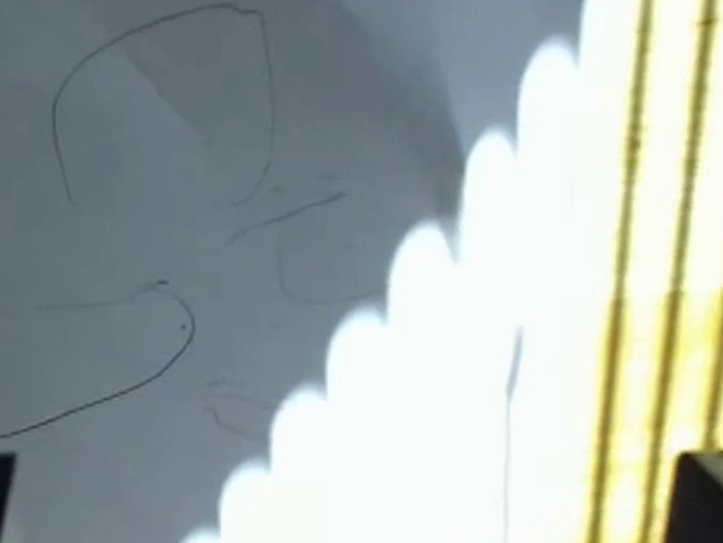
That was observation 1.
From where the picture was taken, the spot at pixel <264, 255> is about 30.9 cm away.
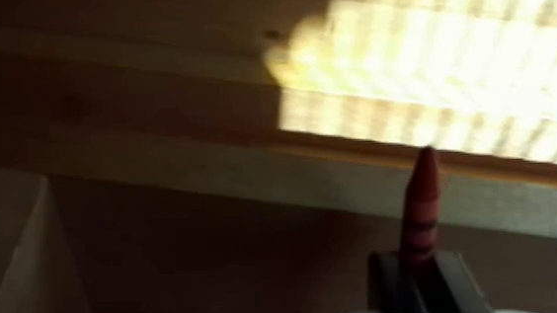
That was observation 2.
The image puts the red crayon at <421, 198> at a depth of 15.9 cm.
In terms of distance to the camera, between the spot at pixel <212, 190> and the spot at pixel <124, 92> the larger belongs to the spot at pixel <124, 92>.
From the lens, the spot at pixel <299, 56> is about 35.9 cm away.
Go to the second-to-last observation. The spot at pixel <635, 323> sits 34.2 cm from the camera.
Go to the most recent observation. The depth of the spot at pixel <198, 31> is 35.4 cm.
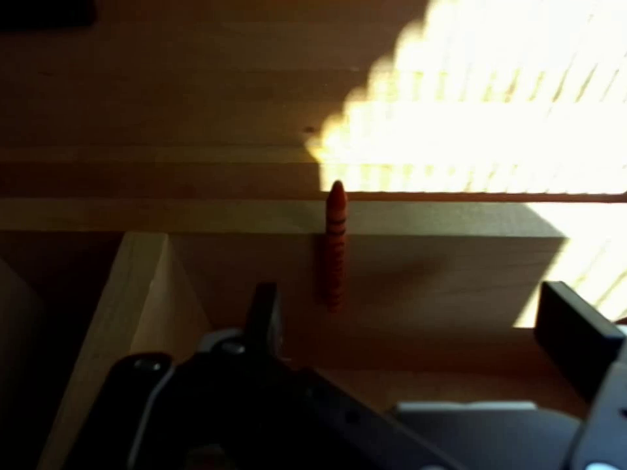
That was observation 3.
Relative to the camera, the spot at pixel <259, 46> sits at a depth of 30.0 cm.
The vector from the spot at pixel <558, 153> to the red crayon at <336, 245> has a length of 23.8 cm.
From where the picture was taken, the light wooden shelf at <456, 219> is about 18.5 cm away.
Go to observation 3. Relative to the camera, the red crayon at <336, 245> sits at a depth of 18.4 cm.
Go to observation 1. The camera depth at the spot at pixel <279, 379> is 32.5 cm.
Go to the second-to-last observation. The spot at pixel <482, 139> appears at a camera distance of 36.2 cm.
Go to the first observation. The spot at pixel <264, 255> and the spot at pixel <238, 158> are 2.7 cm apart.
